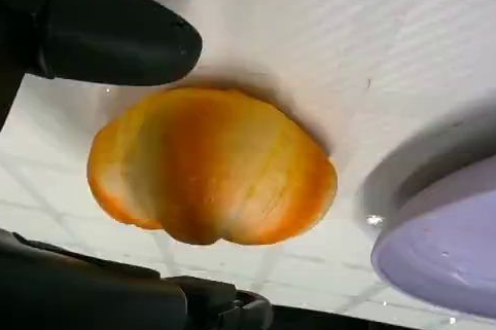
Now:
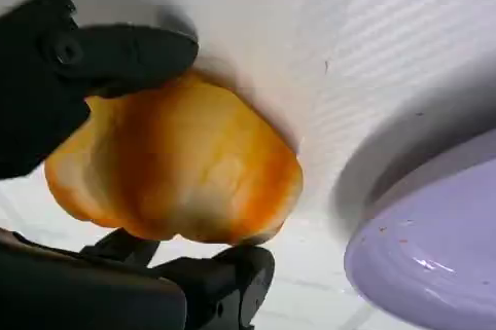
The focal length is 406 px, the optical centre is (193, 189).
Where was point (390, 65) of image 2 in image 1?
[431, 83]
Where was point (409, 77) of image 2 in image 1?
[448, 94]
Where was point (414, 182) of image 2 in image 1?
[447, 192]
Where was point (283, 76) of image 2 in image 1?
[324, 90]
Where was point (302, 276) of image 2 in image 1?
[323, 255]
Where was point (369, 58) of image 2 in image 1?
[412, 76]
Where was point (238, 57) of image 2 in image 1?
[281, 72]
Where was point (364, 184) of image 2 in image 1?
[394, 182]
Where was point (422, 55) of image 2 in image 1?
[464, 75]
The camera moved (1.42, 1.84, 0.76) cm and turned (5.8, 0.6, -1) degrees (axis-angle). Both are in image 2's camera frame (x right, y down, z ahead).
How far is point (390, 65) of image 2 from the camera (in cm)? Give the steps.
Match in image 1: (431, 83)
Lens distortion: small
Corrected for the turn = (431, 83) rotated by (-5.8, -0.6, 1) degrees = (422, 130)
Disparity in y = 130 - 65 = 65 px
Pixels from centre = 130 - 189 = -59 px
Depth = (focal length × move down - pixels from centre × move ahead) / disparity = (406 × 1.84 - (-59) × 0.76) / 65 = (747.04 - (-44.84)) / 65 = 791.88 / 65 = 12.2 cm
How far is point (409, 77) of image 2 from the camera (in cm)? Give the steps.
Match in image 1: (448, 94)
Lens distortion: small
Corrected for the turn = (448, 94) rotated by (-5.8, -0.6, 1) degrees = (439, 141)
Disparity in y = 141 - 77 = 64 px
Pixels from centre = 141 - 189 = -48 px
Depth = (focal length × move down - pixels from centre × move ahead) / disparity = (406 × 1.84 - (-48) × 0.76) / 64 = (747.04 - (-36.48)) / 64 = 783.52 / 64 = 12.2 cm
